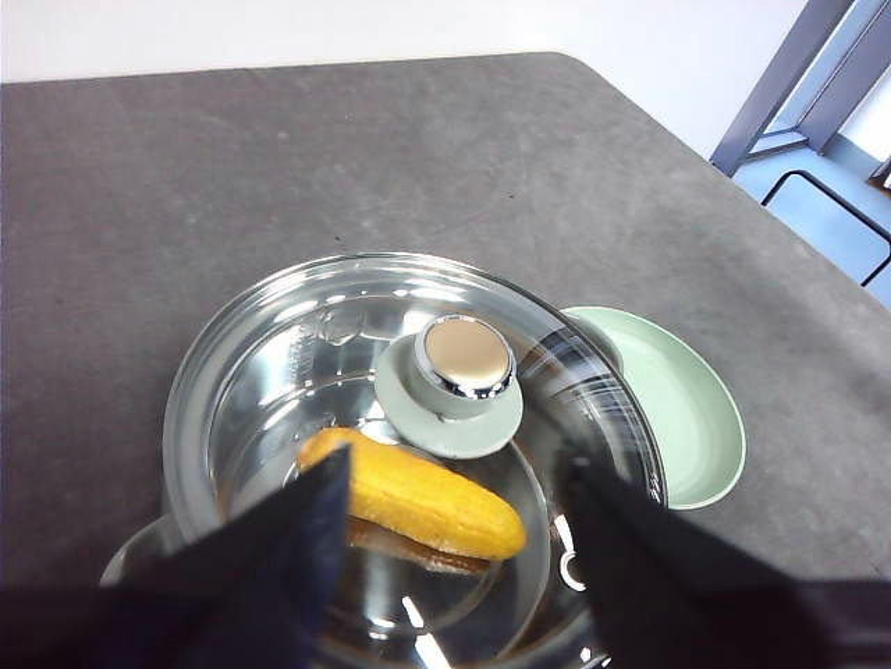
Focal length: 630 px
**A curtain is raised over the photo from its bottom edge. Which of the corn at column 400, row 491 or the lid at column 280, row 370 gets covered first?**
The corn.

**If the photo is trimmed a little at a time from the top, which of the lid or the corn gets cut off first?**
The lid.

